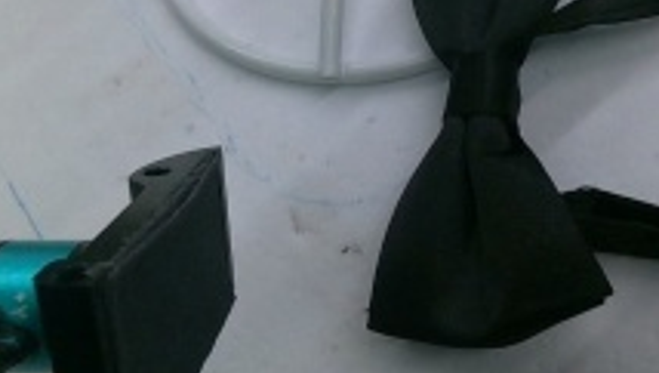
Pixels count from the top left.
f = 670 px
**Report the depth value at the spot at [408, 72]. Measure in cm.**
17

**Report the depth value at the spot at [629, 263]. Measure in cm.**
14

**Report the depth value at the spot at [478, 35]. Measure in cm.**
15

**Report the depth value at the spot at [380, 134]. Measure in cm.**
17

